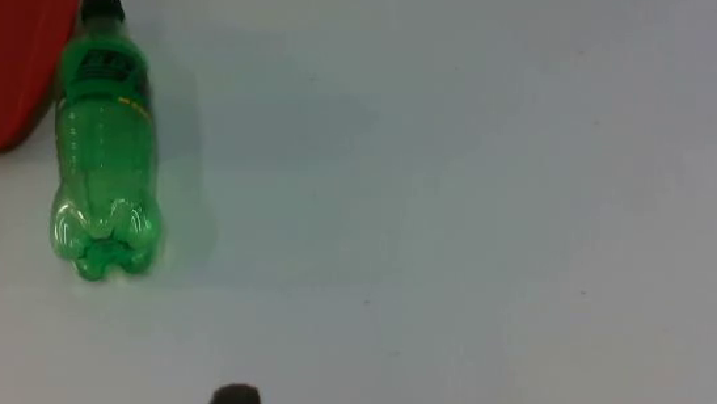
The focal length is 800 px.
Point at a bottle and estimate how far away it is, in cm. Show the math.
Location: (104, 218)
Edge pixels: (57, 135), (154, 135)
Span in pixels = 154 - 57 = 97 px
True span ≈ 5.8 cm
Depth = focal length * true span / span in pixels = 800 * 5.8 / 97 = 47.8 cm
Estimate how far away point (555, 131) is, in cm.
54.9
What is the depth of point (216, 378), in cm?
43.2
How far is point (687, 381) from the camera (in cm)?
42.8
